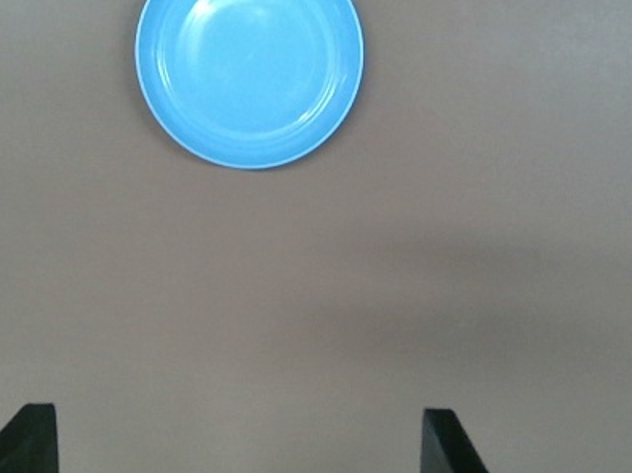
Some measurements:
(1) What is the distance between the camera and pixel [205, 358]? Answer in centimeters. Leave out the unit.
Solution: 63.0
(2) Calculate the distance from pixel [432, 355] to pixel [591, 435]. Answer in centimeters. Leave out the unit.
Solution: 20.5
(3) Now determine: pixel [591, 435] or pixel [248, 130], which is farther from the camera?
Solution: pixel [591, 435]
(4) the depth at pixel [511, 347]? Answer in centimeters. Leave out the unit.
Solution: 66.0
